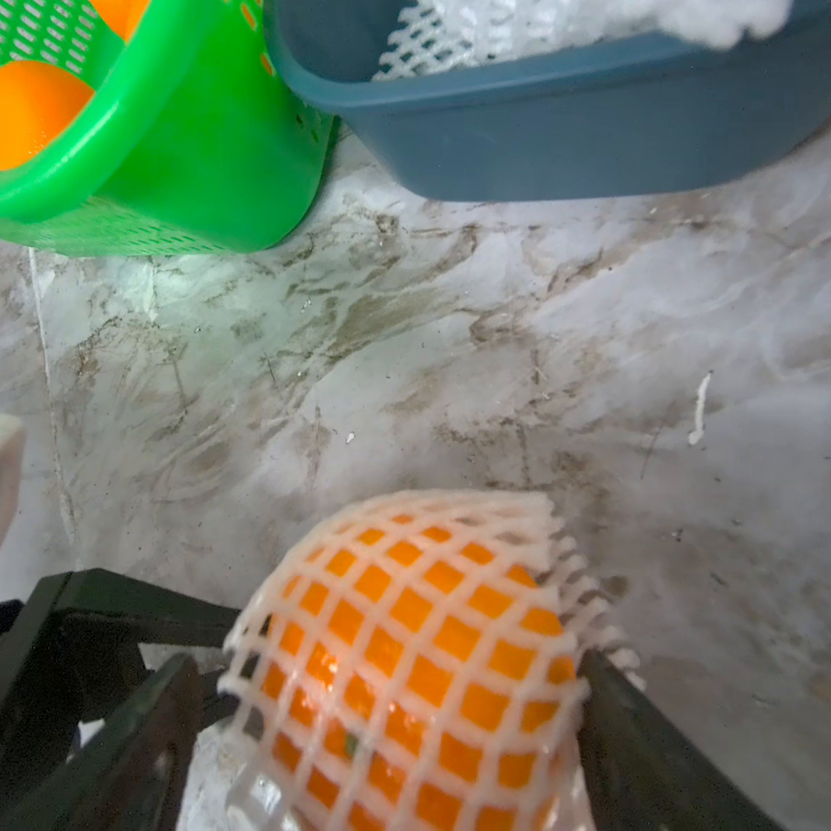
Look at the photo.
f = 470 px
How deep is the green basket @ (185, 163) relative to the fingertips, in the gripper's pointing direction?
101 millimetres
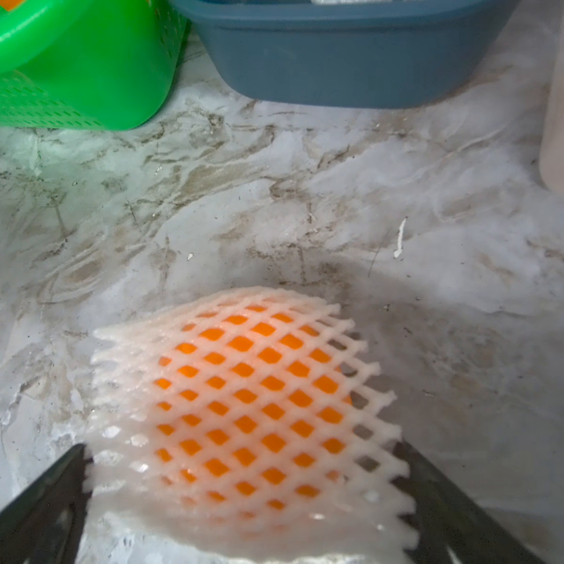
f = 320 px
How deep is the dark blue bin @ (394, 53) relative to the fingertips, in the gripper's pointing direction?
86 millimetres
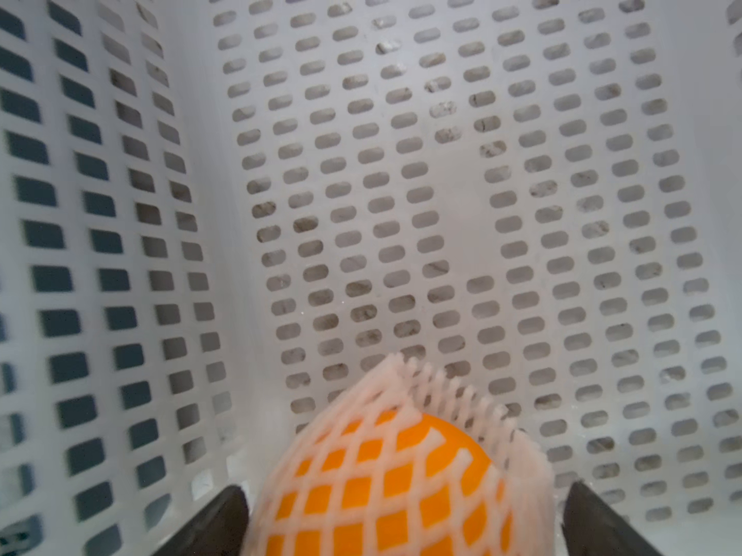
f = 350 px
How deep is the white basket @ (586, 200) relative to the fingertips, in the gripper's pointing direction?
76 millimetres
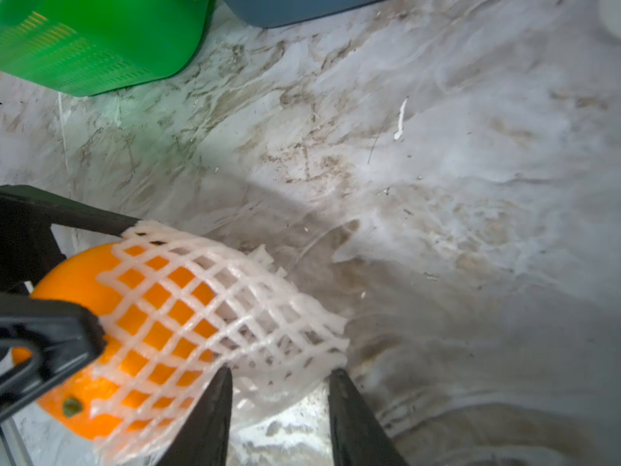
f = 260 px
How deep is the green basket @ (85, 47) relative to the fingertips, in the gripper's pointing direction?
138 millimetres
